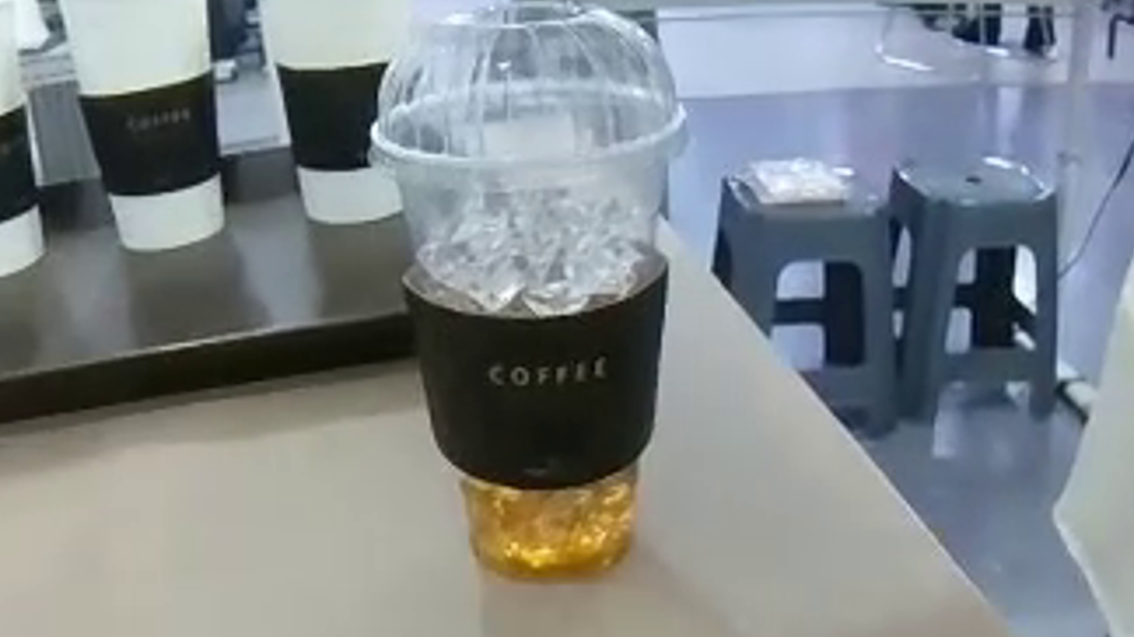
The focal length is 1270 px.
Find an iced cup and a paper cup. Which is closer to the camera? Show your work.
Iced cup: at (533, 120), depth: about 33.3 cm
Paper cup: at (134, 1), depth: about 60.5 cm
Compare the depths: 33.3 < 60.5
Closer to the camera: iced cup
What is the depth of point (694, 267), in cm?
63.2
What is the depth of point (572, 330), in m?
0.357
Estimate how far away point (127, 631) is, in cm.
40.6
